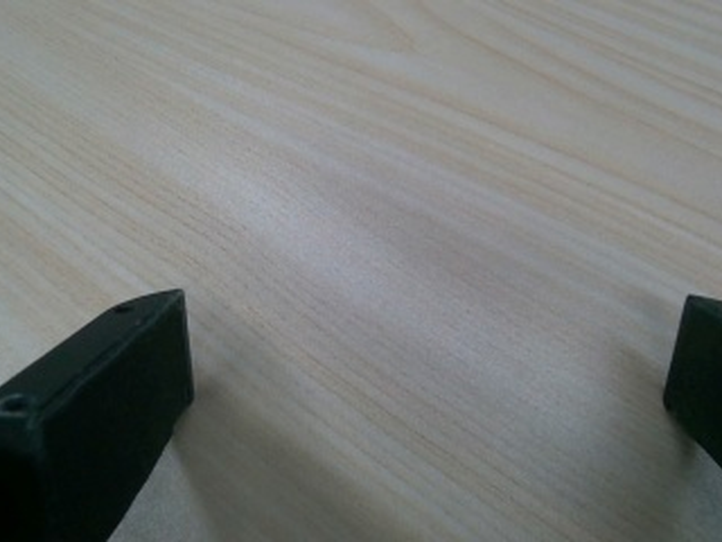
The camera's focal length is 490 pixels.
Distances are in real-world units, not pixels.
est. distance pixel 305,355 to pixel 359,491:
0.03m
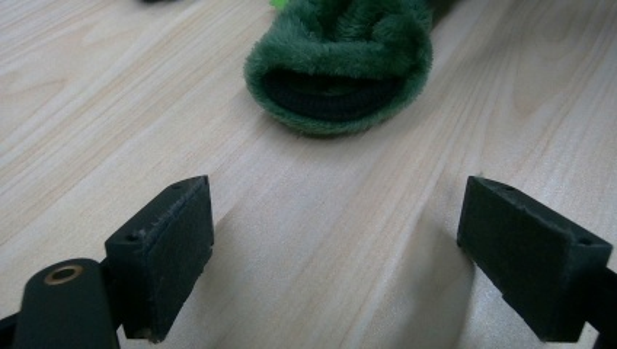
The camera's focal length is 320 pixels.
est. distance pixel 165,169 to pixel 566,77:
0.17m
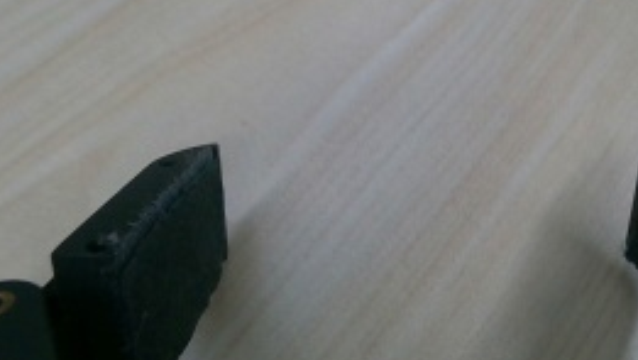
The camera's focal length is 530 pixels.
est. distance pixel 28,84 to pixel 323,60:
0.07m
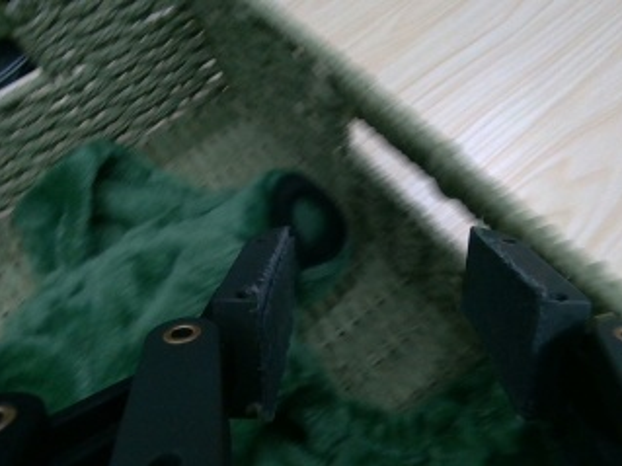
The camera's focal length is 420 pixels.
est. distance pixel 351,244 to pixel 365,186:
0.05m
